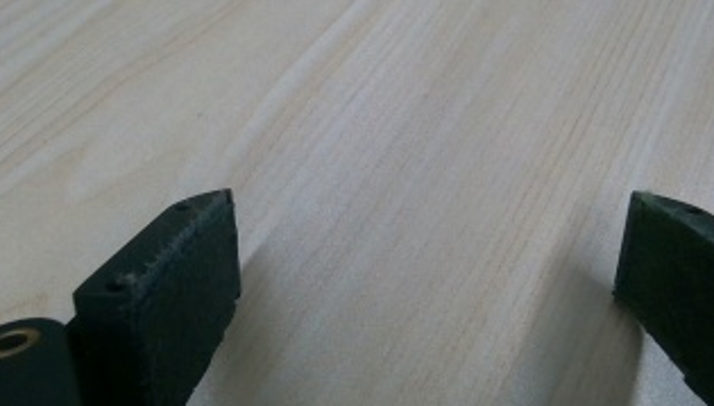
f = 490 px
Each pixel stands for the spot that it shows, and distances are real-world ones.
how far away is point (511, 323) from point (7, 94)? As the crow flies, point (7, 94) to point (511, 323) is 13.7 centimeters.
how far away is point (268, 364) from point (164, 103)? As the crow flies, point (164, 103) to point (268, 364) is 7.2 centimeters.
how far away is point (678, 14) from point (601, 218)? As the crow flies, point (601, 218) to point (678, 14) is 7.5 centimeters.
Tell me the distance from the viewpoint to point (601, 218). Point (601, 218) lies at roughly 10.8 centimeters from the camera.
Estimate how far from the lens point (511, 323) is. From the viewpoint of this photo, point (511, 323) is 9.9 centimeters away.
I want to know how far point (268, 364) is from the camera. In camera coordinates, point (268, 364) has a depth of 9.8 centimeters.
